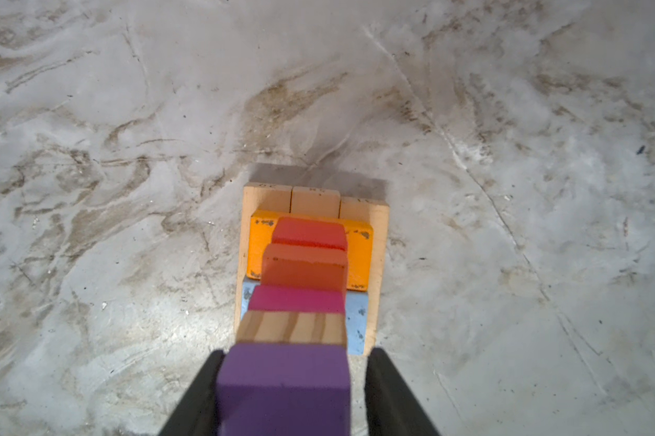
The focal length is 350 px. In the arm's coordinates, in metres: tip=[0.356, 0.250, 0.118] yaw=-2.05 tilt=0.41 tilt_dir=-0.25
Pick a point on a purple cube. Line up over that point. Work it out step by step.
Purple cube: pixel (285, 411)
Spot straight below the gripper: (294, 369)
Error right in the image ≈ 0.000 m
Error up in the image ≈ 0.002 m
Image right, in the arm's axes = (cos(yaw), sin(yaw)) = (cos(-2.05), sin(-2.05)) = (-0.461, -0.887)
Image up, in the arm's axes = (-sin(yaw), cos(yaw)) = (0.887, -0.461)
Move = error right × image right + error up × image up = 0.000 × (-0.461, -0.887) + 0.002 × (0.887, -0.461) = (0.002, -0.001) m
Goal = tip + move = (0.356, 0.250) + (0.002, -0.001) = (0.358, 0.249) m
Distance to move = √(0.002² + (-0.001)²) = 0.002 m
Lined up already (within 0.02 m)? 0.002 < 0.02, so yes
